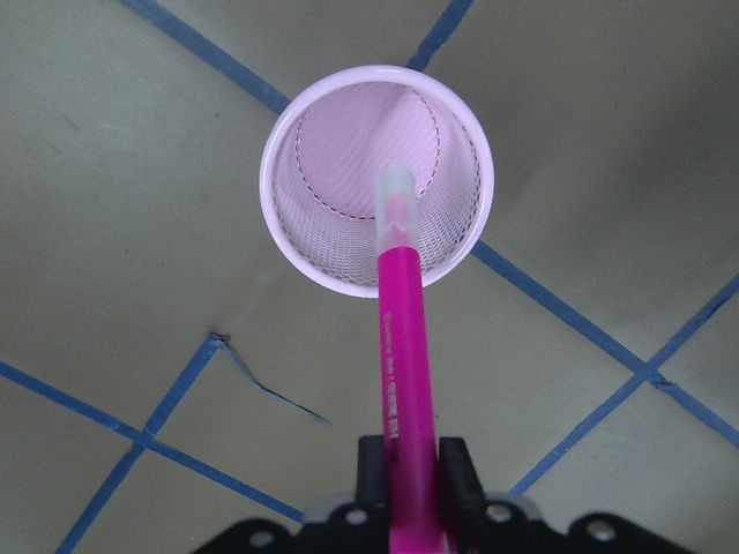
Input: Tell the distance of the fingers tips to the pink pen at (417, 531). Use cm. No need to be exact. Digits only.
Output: 2
